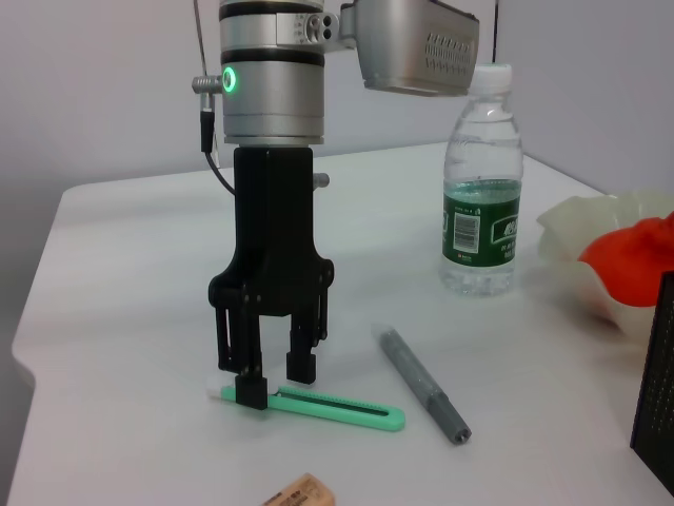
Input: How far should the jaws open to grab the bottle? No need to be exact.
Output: 0.06 m
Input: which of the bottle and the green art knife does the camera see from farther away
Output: the bottle
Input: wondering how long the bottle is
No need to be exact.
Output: 0.18 m
